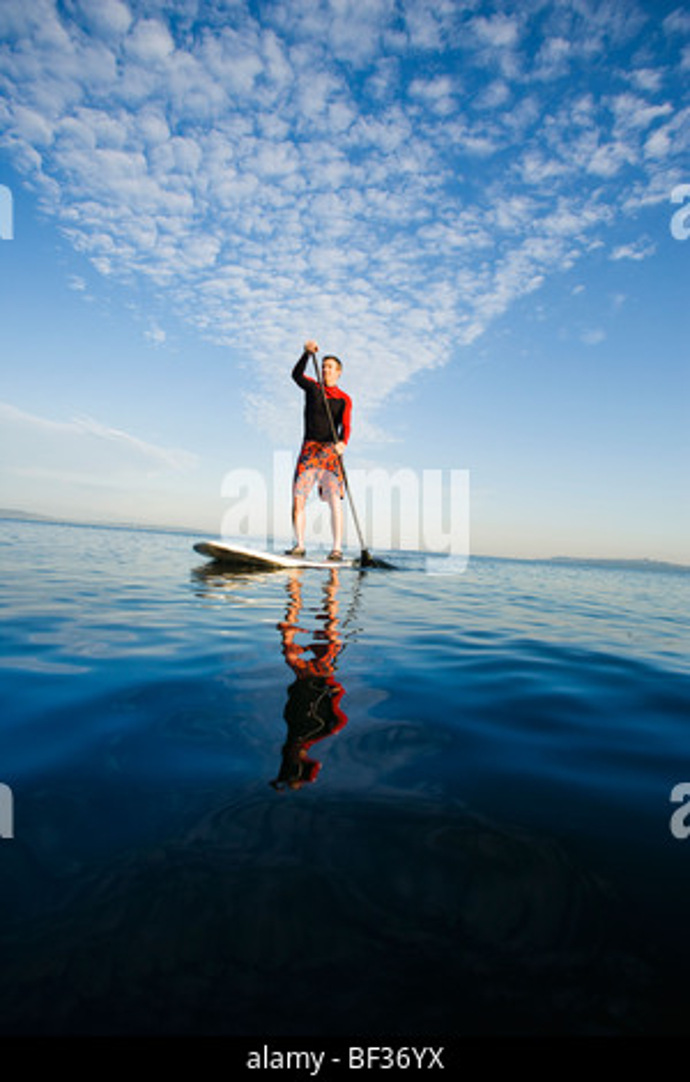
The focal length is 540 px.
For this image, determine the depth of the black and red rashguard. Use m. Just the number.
4.34
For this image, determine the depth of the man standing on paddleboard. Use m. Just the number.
4.40
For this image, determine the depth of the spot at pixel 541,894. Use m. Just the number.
1.18
